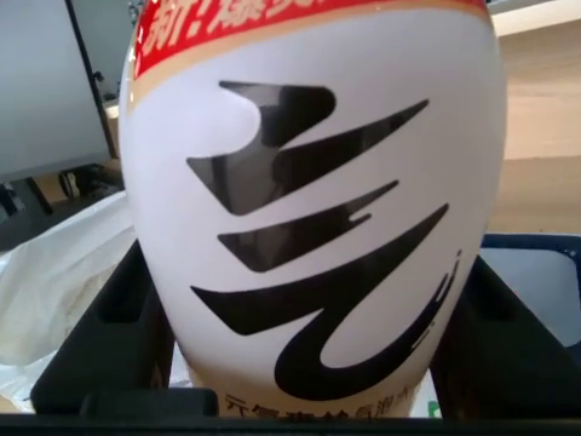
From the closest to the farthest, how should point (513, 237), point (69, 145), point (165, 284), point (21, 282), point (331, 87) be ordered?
point (331, 87) < point (165, 284) < point (513, 237) < point (21, 282) < point (69, 145)

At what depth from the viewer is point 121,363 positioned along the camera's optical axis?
0.07 metres

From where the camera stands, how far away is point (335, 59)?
53 mm

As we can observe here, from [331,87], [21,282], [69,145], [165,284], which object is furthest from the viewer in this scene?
[69,145]

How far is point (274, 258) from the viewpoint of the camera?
2.48 inches

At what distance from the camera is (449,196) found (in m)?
0.06

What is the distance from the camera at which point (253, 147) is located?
56 mm

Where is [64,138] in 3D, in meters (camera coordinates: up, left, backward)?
(0.134, 0.381, -0.640)

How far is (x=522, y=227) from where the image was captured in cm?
38.2

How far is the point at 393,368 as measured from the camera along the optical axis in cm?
7.9

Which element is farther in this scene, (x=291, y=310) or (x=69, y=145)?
(x=69, y=145)

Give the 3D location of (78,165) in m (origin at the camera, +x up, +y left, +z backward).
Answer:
(0.090, 0.360, -0.646)

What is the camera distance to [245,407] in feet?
0.27

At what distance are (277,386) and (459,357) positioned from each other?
1.46 inches

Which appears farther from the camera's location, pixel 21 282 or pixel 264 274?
pixel 21 282

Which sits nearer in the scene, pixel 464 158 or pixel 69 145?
pixel 464 158

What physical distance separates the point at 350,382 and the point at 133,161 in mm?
58

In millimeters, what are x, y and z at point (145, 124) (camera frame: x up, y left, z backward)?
(15, 23, -62)

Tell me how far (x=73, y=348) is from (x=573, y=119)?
529 millimetres

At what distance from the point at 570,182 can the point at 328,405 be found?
0.46 m

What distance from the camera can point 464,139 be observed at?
62 millimetres

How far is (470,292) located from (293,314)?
0.152 ft
